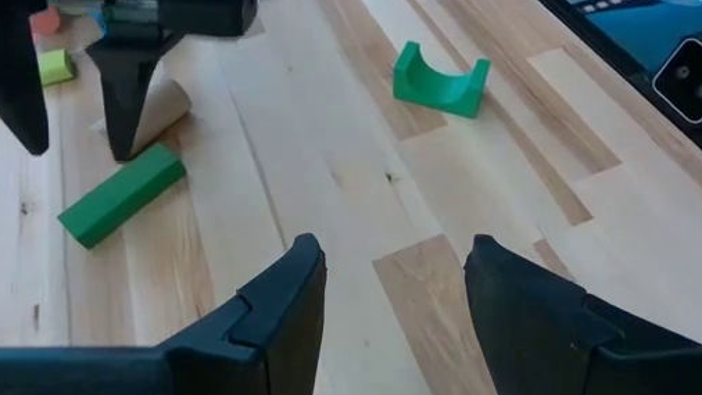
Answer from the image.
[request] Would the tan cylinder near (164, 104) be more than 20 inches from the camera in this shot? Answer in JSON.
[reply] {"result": false}
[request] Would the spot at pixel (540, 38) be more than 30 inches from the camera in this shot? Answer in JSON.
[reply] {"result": false}
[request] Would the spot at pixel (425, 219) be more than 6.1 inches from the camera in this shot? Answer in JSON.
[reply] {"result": true}
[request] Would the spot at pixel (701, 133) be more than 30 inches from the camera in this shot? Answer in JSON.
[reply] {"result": false}
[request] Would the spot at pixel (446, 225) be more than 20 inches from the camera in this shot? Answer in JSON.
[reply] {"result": false}
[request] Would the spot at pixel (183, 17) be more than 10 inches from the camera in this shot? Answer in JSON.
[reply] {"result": false}
